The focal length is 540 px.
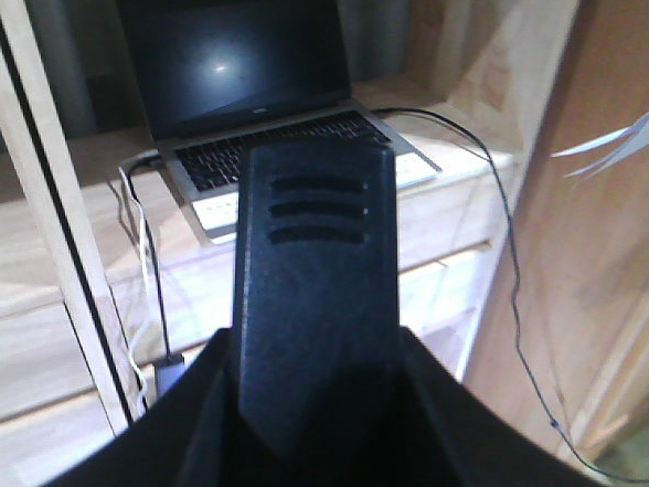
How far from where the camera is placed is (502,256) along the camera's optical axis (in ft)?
2.859

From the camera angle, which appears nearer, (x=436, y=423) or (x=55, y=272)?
(x=436, y=423)

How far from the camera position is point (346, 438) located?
0.076 m

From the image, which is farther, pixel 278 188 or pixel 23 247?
pixel 23 247

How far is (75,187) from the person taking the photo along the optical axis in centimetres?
46.4

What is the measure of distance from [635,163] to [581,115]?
11.4cm

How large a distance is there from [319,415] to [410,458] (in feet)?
0.059

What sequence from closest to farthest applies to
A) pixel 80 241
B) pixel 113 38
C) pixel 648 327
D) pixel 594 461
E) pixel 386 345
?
pixel 386 345 < pixel 80 241 < pixel 113 38 < pixel 648 327 < pixel 594 461

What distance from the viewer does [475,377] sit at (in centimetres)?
112.0

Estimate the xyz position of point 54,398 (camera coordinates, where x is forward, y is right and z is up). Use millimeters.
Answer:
(588, -290, -166)

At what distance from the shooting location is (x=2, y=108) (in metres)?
0.397

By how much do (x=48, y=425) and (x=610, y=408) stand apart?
92.7 cm

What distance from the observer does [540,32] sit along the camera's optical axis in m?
0.651

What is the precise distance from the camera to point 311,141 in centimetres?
10.1

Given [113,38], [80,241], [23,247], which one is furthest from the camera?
[113,38]

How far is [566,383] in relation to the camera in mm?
964

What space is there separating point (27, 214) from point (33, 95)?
228mm

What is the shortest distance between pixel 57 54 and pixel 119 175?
0.670 ft

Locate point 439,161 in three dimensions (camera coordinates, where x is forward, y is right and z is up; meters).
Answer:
(0.704, 0.149, 0.106)

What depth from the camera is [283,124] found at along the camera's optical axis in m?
0.744

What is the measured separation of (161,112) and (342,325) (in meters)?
0.665

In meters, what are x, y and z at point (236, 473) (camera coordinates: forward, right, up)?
(0.067, -0.011, -0.028)

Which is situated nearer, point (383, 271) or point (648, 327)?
point (383, 271)
